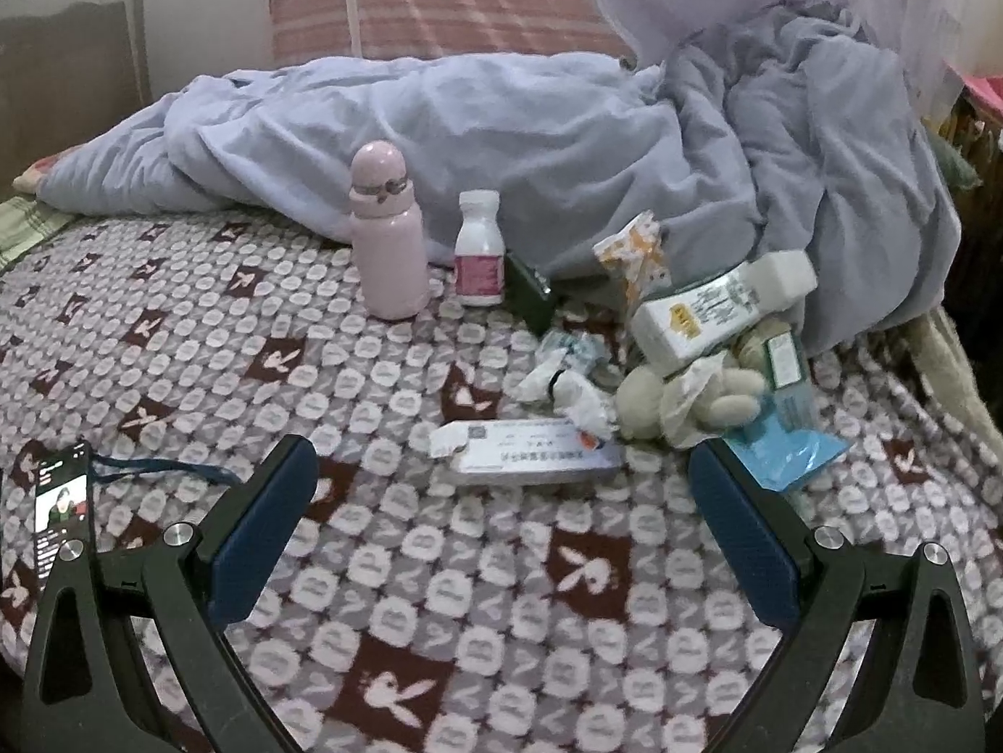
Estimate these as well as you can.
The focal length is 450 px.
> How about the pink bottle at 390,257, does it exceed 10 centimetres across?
no
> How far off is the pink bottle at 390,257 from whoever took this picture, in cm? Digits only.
38.7
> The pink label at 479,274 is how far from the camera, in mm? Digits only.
417
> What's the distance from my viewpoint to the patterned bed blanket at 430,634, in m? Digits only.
0.193
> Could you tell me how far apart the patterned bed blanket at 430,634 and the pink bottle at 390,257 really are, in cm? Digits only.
30.1
